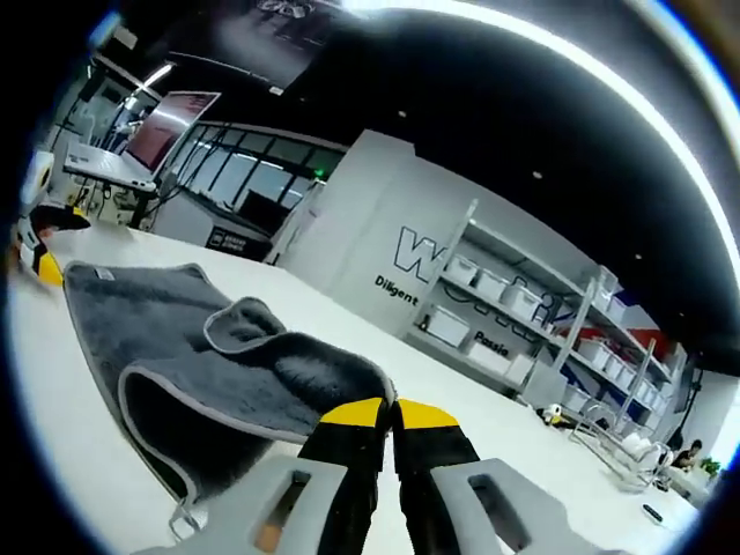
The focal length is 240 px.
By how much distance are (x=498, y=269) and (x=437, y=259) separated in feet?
2.413

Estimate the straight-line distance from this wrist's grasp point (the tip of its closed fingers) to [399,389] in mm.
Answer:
417

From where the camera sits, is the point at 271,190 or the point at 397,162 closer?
the point at 397,162

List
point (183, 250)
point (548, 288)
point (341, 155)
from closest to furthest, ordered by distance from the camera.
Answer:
point (183, 250) < point (548, 288) < point (341, 155)

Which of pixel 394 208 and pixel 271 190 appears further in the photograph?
pixel 271 190

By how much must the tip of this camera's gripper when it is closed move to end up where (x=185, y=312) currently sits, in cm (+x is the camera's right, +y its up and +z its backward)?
(-31.2, 2.0, -14.7)

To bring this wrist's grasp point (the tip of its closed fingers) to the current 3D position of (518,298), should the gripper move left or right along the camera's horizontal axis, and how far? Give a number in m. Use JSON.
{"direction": "right", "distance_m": 1.203}

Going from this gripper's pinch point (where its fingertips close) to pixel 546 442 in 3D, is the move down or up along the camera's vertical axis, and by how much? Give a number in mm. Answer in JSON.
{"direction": "down", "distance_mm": 431}

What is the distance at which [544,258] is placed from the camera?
8.405ft

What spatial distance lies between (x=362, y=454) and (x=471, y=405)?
0.684 m

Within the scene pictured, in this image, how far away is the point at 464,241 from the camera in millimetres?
2661

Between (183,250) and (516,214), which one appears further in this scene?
(516,214)

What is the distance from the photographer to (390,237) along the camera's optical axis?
2824 mm

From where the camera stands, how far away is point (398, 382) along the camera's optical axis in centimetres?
55.0

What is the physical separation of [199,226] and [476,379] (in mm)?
3291

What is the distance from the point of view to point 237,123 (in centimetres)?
381.4

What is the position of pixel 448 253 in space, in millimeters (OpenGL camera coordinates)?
(545, 311, -2071)

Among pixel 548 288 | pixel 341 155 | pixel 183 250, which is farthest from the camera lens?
pixel 341 155

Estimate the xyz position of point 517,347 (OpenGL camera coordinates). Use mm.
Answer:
(1569, -690, -2552)

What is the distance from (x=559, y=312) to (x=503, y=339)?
83.8 centimetres

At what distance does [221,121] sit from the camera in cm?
375.5

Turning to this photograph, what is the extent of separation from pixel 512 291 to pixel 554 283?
66.4 cm

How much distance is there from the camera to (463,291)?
104.96 inches

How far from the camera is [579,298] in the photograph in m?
1.999

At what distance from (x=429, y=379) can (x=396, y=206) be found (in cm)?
249.8

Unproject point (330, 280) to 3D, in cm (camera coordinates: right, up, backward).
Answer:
(-62.0, 10.2, -269.5)

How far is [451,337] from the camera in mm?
2304
